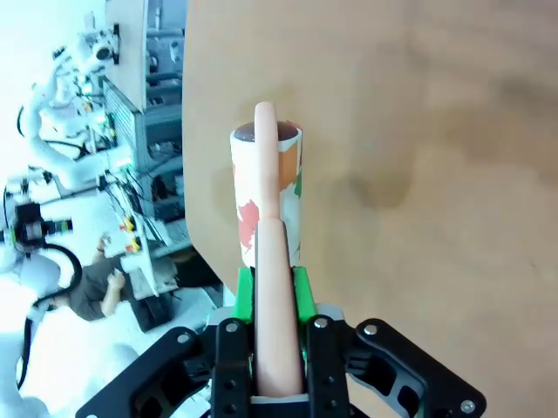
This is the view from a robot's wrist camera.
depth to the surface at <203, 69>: 0.442 m
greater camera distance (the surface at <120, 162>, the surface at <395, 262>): the surface at <120, 162>
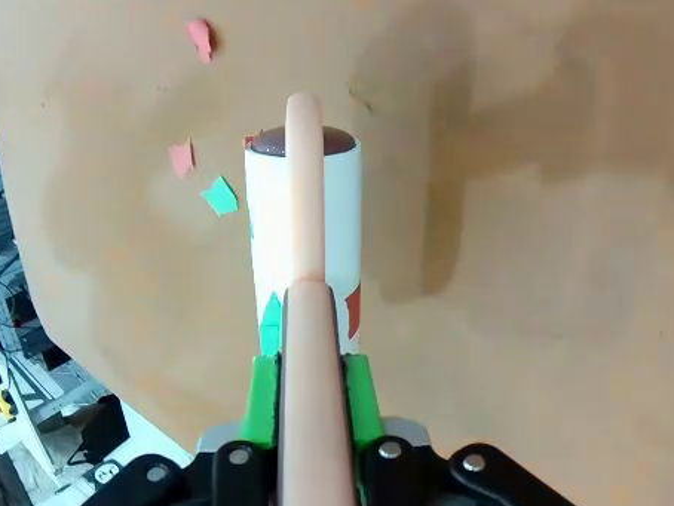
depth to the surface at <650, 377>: 0.199 m
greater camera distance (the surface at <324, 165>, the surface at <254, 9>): the surface at <254, 9>
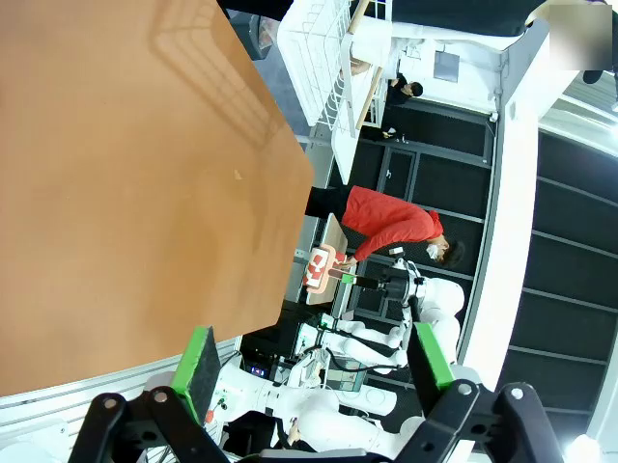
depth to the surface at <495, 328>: 3.116 m
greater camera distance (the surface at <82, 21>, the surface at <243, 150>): the surface at <243, 150>
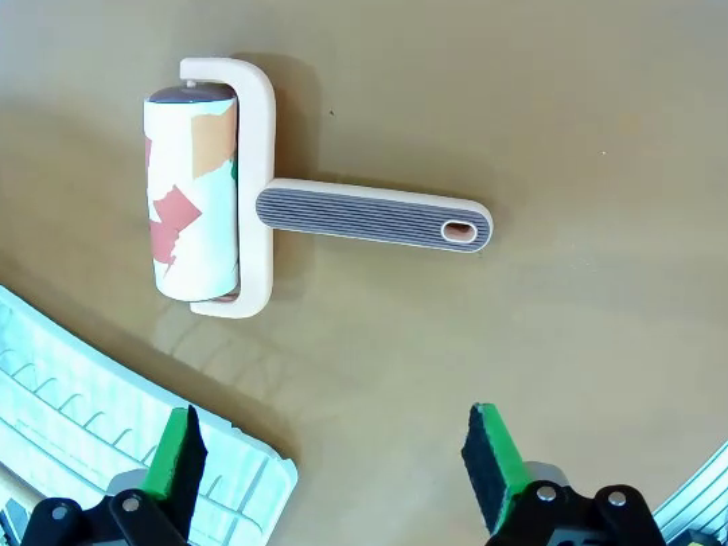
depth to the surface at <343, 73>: 0.217 m
